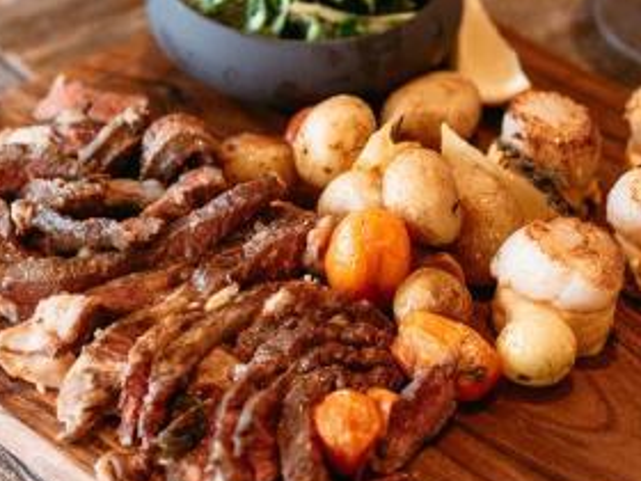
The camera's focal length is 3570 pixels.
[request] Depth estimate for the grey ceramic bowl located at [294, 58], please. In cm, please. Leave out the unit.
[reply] 122.3
